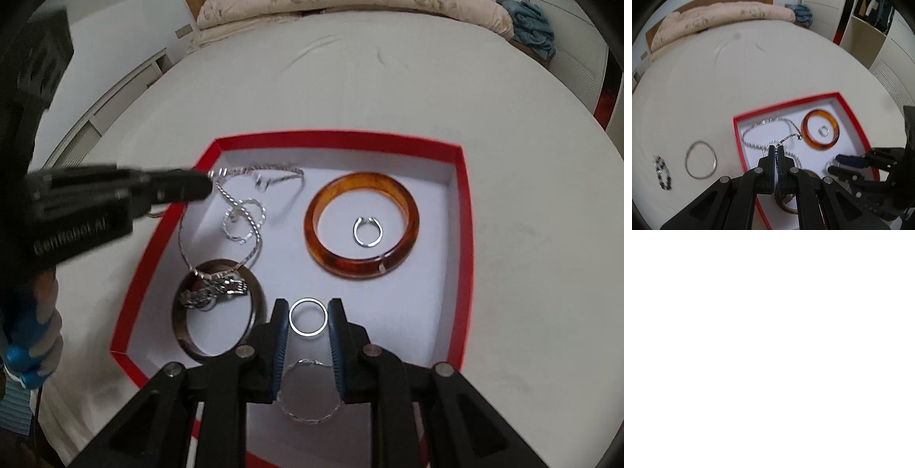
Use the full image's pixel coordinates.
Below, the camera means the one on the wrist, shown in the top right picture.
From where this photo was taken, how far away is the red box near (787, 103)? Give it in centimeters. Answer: 16.5 centimeters.
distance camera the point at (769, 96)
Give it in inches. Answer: 8.5 inches.
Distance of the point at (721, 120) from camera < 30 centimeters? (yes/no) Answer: Yes.
